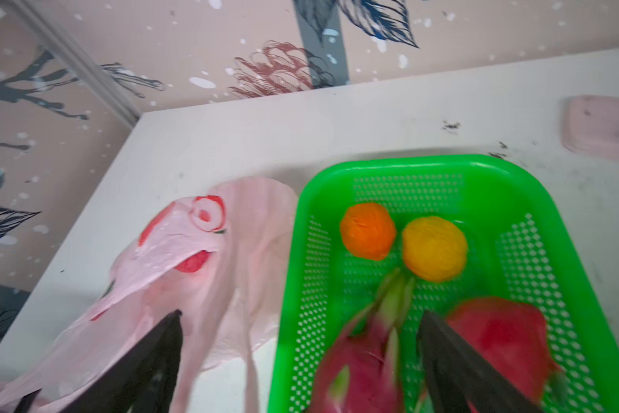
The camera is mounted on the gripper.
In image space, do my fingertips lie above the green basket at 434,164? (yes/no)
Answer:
no
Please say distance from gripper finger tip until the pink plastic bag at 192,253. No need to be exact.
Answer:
~0.22 metres
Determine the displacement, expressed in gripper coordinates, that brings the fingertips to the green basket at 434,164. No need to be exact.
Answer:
right by 0.16 metres, then down by 0.04 metres, then forward by 0.22 metres
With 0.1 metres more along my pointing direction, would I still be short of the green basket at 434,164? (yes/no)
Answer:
yes
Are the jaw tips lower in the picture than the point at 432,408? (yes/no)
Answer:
no
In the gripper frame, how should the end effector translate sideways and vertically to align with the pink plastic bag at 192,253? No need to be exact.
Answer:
left by 0.11 metres, then down by 0.11 metres
